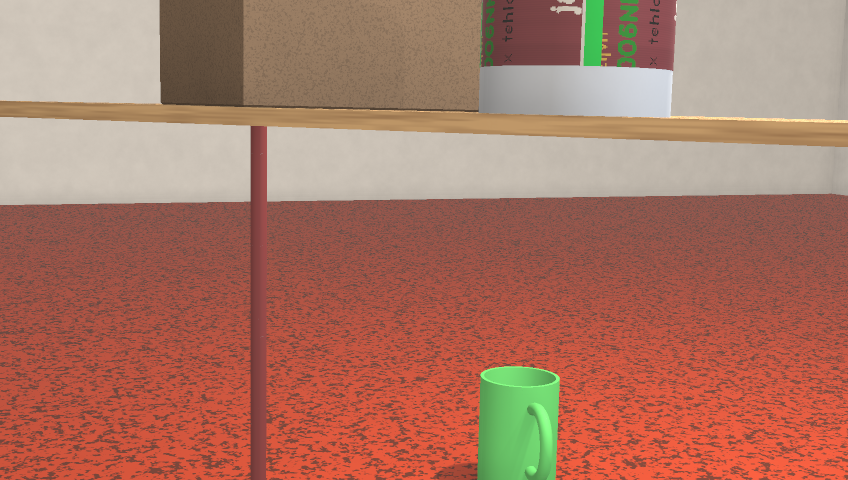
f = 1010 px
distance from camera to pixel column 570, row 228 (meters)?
2.70m.

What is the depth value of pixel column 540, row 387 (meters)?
0.81m.

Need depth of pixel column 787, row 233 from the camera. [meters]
2.70m.

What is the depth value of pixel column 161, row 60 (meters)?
0.44m.

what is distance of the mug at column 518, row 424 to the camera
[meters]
0.81m.

